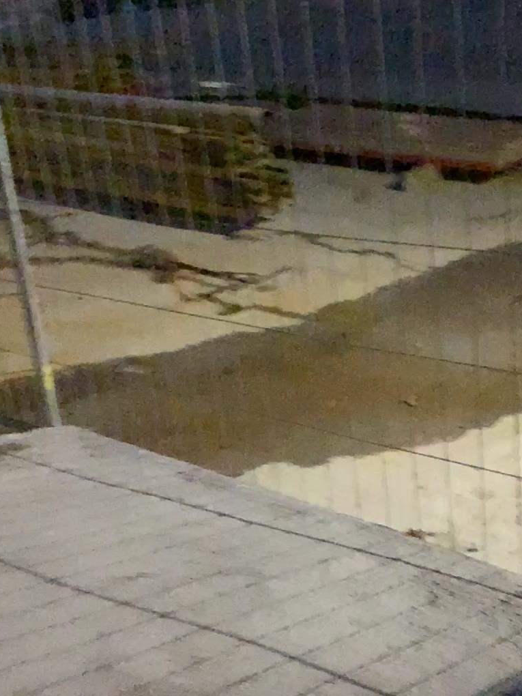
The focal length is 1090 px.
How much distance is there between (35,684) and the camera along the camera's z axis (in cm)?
248

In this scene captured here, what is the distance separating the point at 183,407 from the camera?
4501 mm

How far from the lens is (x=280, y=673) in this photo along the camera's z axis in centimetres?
237

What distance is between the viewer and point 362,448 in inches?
153

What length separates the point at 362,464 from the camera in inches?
148

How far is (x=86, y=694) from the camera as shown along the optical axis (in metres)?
2.41

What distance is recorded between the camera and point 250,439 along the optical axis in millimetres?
4177

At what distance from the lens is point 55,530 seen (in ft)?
10.4

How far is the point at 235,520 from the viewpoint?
10.0 feet
